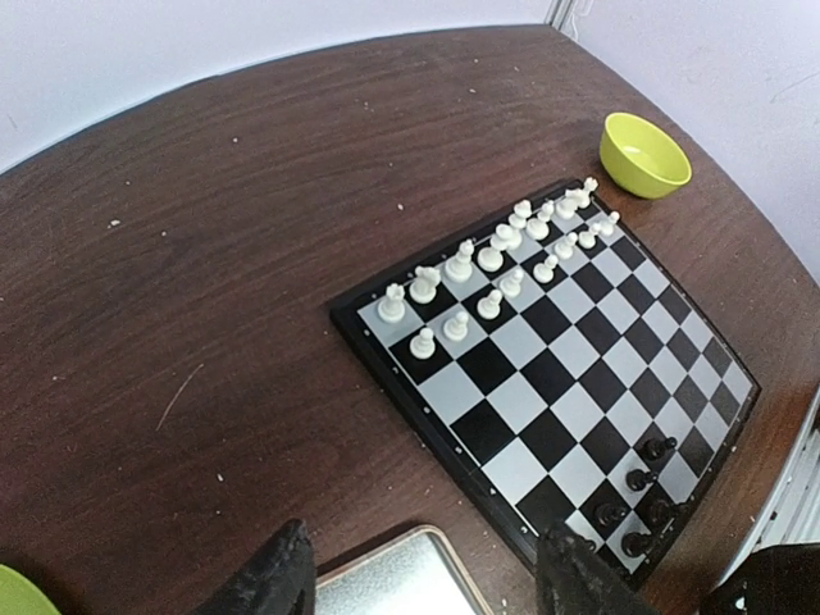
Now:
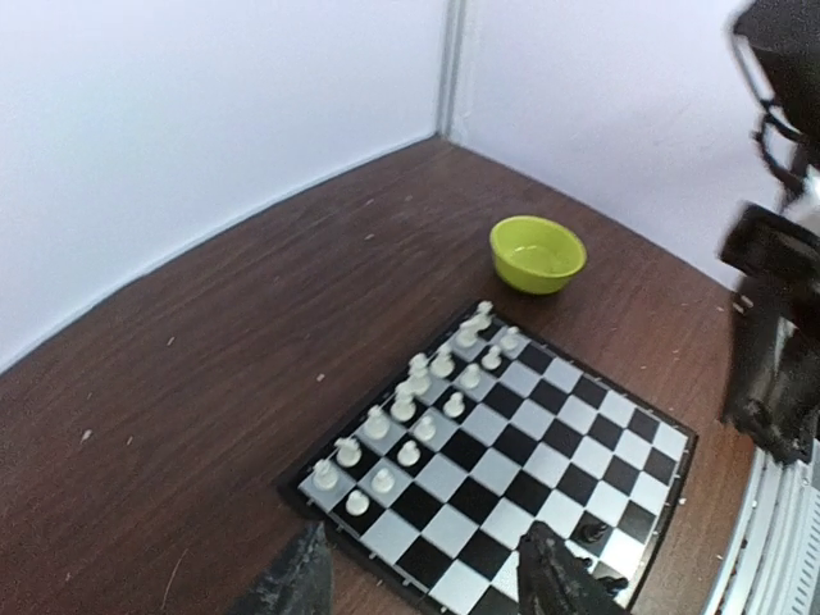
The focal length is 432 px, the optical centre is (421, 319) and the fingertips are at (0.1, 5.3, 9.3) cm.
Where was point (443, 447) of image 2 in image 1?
[526, 310]
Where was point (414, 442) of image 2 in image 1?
[499, 293]
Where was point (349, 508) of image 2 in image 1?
[412, 348]
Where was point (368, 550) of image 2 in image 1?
[424, 401]
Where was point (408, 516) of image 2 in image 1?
[475, 375]
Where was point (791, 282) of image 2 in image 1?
out of view
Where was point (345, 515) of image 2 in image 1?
[404, 357]
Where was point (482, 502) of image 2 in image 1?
[556, 381]
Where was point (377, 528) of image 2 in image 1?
[438, 379]
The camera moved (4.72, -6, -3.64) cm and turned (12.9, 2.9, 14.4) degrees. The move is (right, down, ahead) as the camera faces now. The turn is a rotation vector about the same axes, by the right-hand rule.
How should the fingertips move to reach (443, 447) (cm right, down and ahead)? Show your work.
Same point in image 1: (526, 310)
Lens distortion: small
Without the rotation = (526, 310) rotated by (-12.9, -2.9, -14.4) degrees = (511, 384)
Shift in x = 511 - 443 = 68 px
Pixels from centre = 511 - 421 = 90 px
Depth = (focal length · move right - pixels from centre · move ahead) / shift = (432 · 4.72 - 90 · (-3.64)) / 68 = (2039.04 - (-327.6)) / 68 = 2366.64 / 68 = 34.8 cm
Right of the camera ≈ 1.8 cm
Down from the camera ≈ 10.7 cm
Offset = (right, down, depth) - fingertips = (1.8, 10.7, 34.8) - (0.1, 5.3, 9.3) = (1.7, 5.4, 25.5) cm
Between the fingers? no
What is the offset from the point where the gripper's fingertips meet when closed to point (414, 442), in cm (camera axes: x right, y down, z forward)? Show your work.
Same point in image 1: (499, 293)
Lens distortion: small
Without the rotation = (499, 293) rotated by (-12.9, -2.9, -14.4) degrees = (481, 374)
Shift in y = 374 - 442 = -68 px
Pixels from centre = 374 - 319 = 55 px
Depth = (focal length · move down - pixels from centre · move ahead) / shift = (432 · (-6) - 55 · (-3.64)) / (-68) = (-2592 - (-200.2)) / (-68) = -2391.8 / (-68) = 35.2 cm
Right of the camera ≈ -0.6 cm
Down from the camera ≈ 10.3 cm
Offset = (right, down, depth) - fingertips = (-0.6, 10.3, 35.2) - (0.1, 5.3, 9.3) = (-0.7, 5.0, 25.9) cm
Between the fingers? no
